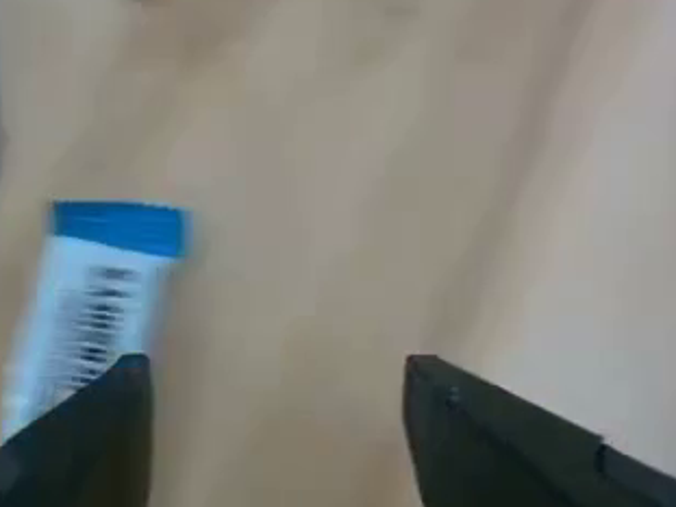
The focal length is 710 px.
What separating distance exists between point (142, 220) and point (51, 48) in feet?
0.216

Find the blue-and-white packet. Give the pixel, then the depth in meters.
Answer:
(85, 312), 0.156 meters

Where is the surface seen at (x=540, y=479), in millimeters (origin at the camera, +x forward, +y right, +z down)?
(73, 19, 22)

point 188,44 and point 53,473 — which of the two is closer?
point 53,473

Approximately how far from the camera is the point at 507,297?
16.6 cm

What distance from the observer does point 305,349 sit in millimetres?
164

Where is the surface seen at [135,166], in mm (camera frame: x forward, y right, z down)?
(179, -53, -23)

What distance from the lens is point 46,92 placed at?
0.613 feet

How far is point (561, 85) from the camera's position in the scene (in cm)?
18.0

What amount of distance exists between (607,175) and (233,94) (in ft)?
0.301

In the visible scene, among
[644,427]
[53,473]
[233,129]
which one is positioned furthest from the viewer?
[233,129]

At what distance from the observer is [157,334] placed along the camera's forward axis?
0.543 feet

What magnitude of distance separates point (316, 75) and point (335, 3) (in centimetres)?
2.2

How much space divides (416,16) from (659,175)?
69 mm

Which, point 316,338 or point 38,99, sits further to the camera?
point 38,99

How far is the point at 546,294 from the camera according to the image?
16.6 centimetres

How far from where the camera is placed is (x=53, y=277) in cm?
15.8

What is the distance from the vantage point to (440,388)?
0.312 ft
